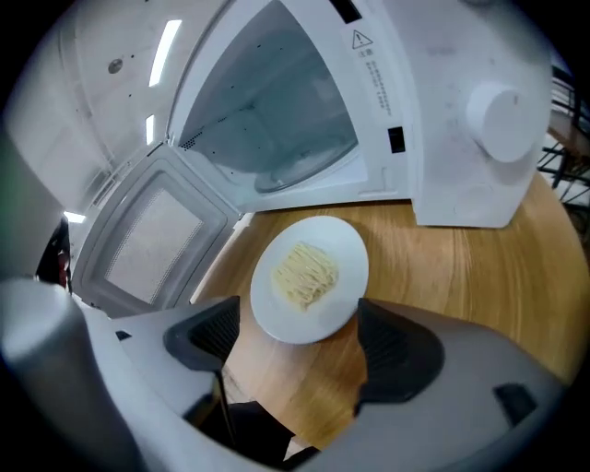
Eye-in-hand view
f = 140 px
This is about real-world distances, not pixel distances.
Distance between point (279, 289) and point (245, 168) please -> 0.309 m.
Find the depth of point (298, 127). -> 0.321 m.
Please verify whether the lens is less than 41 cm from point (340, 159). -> Yep.
